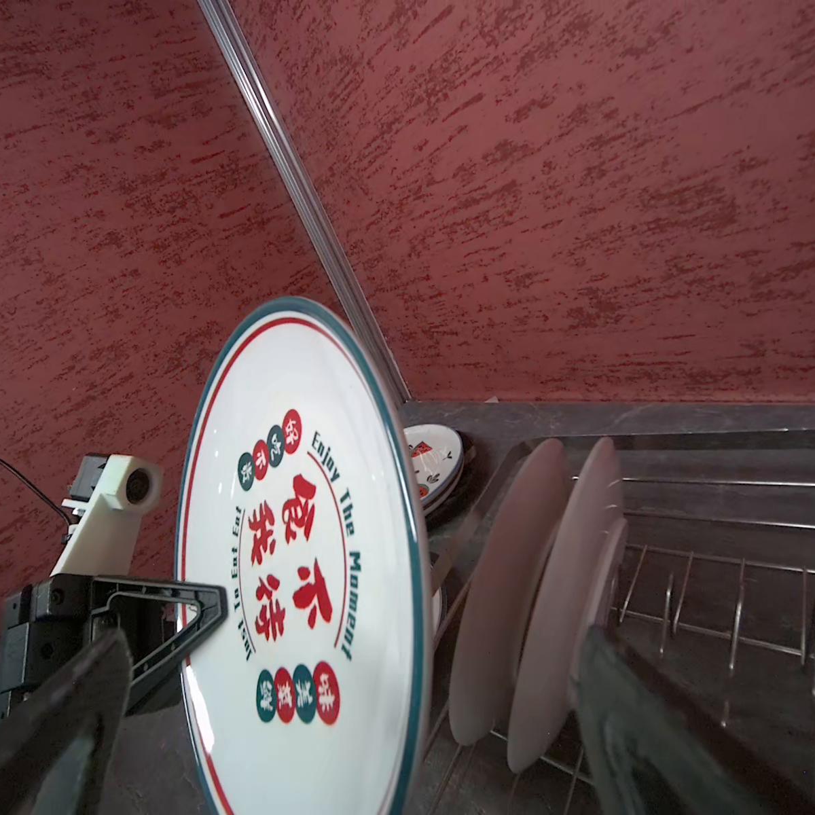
The lateral offset of the dish rack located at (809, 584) from the gripper fingertips is 312mm right.
The sideways correction needed to align the end effector with the plate located at (302, 528) is 16mm left.
The axial distance from the jaws to the plate located at (302, 528) is 81mm.
Seen from the camera, the dish rack lies at a depth of 305mm.
